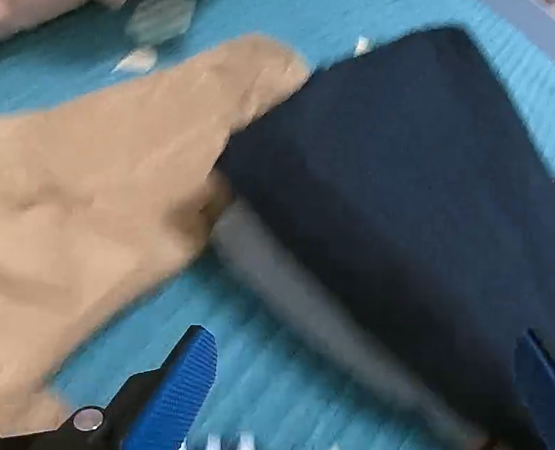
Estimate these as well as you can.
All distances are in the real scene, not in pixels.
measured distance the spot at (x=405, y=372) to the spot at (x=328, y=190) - 11.6 centimeters
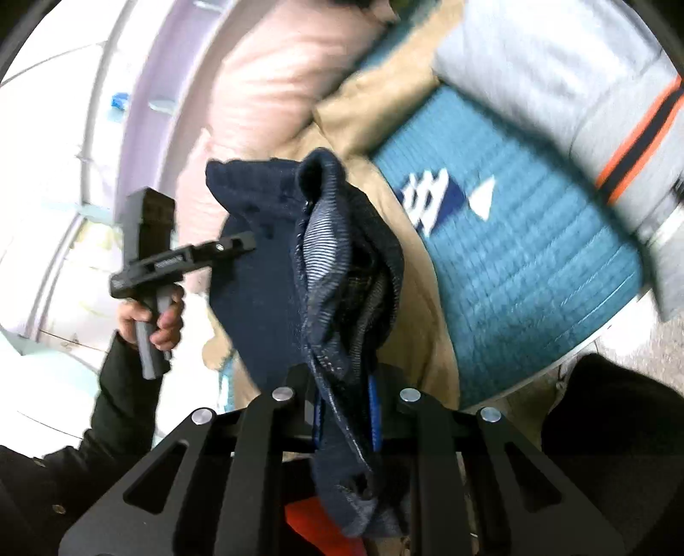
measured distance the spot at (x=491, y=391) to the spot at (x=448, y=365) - 4.1 centimeters
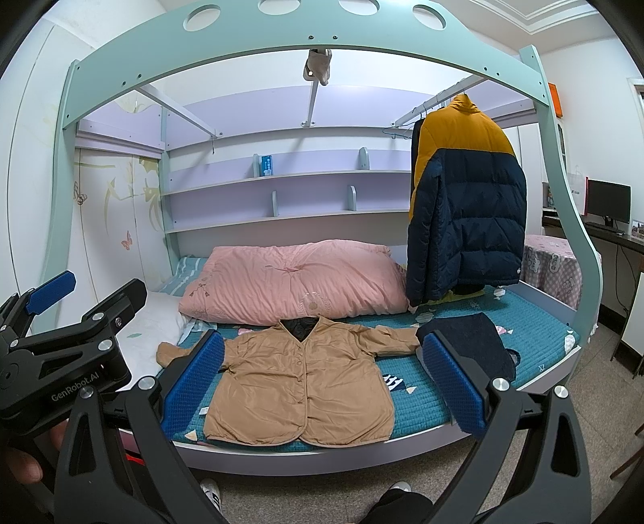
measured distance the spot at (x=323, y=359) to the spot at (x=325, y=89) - 153.5 centimeters
